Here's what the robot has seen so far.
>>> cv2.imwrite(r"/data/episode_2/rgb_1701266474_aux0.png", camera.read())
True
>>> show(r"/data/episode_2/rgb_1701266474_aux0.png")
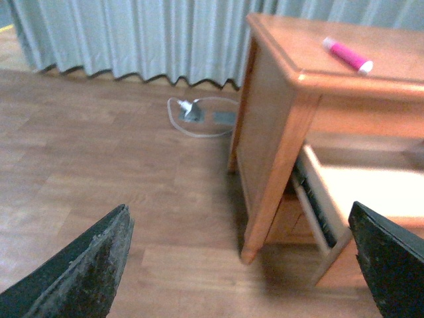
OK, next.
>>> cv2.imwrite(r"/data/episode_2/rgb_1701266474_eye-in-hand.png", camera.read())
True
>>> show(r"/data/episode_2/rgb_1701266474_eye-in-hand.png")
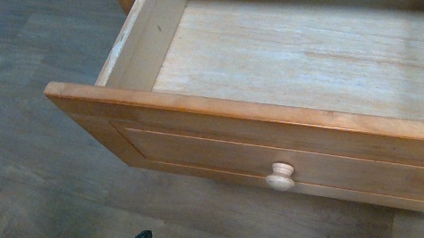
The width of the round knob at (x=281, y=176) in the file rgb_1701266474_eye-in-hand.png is 2.0 centimeters.
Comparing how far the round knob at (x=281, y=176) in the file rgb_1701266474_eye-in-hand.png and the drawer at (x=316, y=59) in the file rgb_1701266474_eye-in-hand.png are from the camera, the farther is the drawer.
